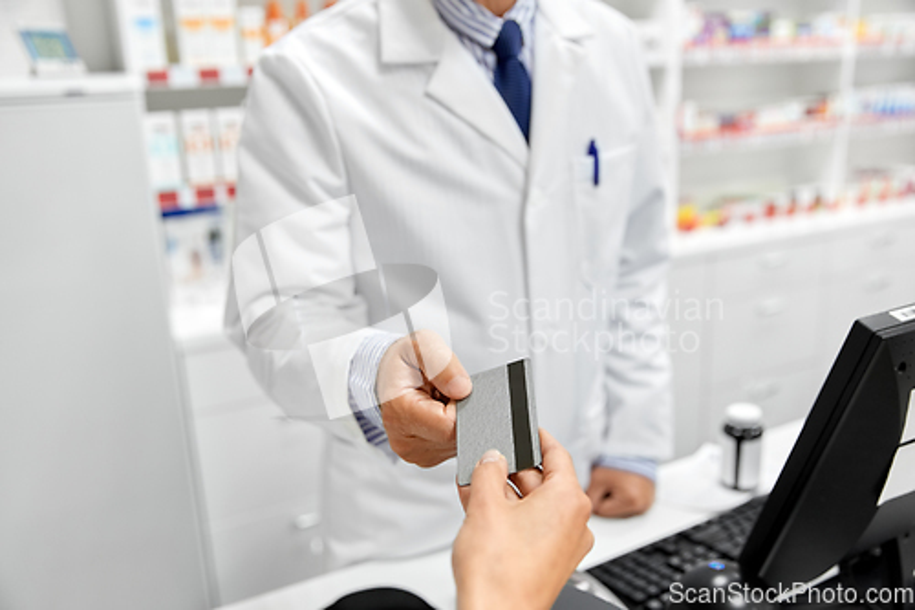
Determine whether the bottle with black cap at column 742, row 446 is positioned at a distance of less than 70 cm from the camera. Return JSON. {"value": false}
Determine whether the shirt cuff at column 366, row 385 is positioned at a distance of less than 70 cm from the camera. Return JSON. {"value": false}
Determine whether point column 421, row 370 is positioned at a distance of less than 40 cm from the camera. Return JSON. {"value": false}
Determine whether the grey bank card at column 498, row 420 is positioned at a distance of less than 200 cm from the camera. Return JSON. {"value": true}
Determine whether the white sleeve at column 643, row 306 is positioned at a distance of less than 220 cm from the camera. Return JSON. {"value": true}
